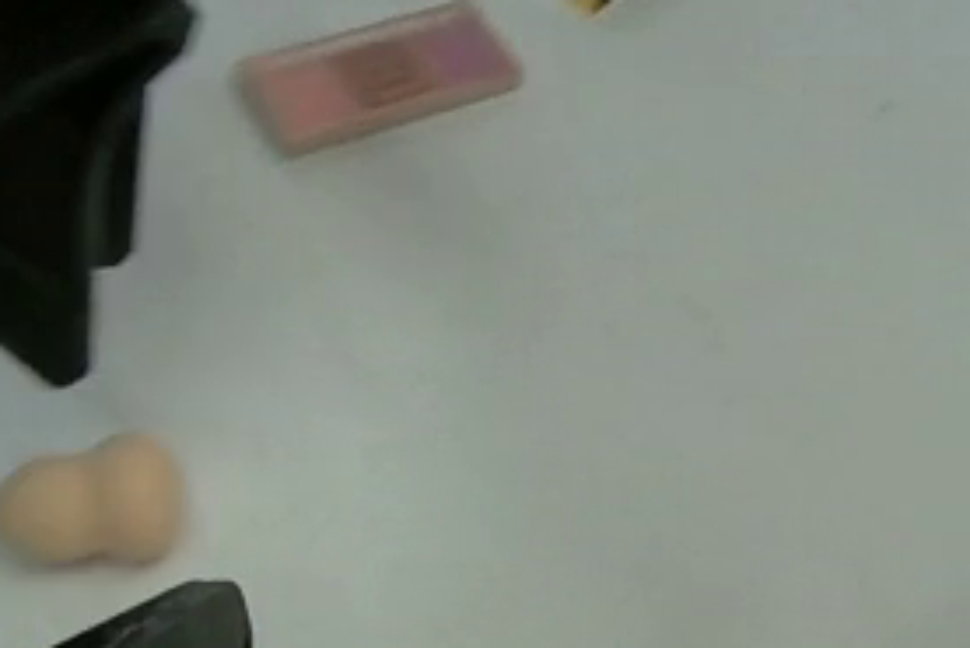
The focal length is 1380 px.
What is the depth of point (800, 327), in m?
0.539
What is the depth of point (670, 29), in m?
0.610
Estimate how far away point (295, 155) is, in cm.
52.8
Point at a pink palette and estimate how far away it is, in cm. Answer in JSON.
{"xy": [435, 61], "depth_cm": 56.1}
